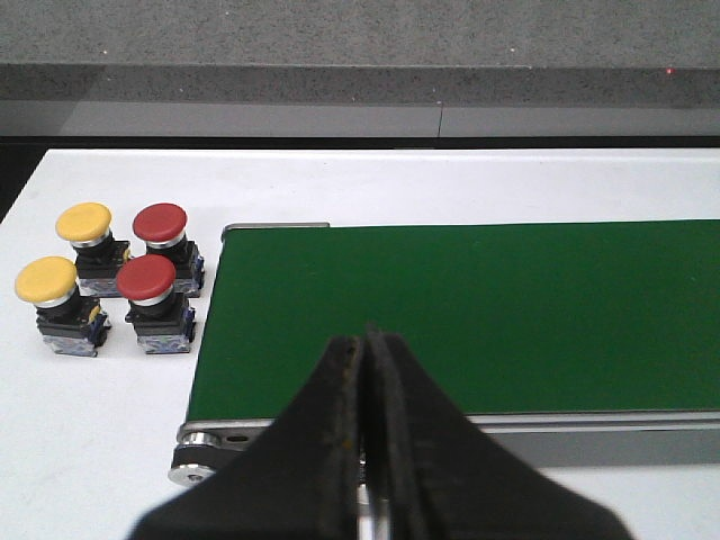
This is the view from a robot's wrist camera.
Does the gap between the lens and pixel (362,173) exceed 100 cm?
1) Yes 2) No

2) No

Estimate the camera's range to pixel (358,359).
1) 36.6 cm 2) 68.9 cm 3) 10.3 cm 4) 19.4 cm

3) 10.3 cm

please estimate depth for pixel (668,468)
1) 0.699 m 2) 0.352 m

2) 0.352 m

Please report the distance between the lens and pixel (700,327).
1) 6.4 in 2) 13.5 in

2) 13.5 in

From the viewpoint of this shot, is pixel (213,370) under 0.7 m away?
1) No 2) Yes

2) Yes

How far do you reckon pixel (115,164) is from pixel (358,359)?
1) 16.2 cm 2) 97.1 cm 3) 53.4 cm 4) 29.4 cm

3) 53.4 cm

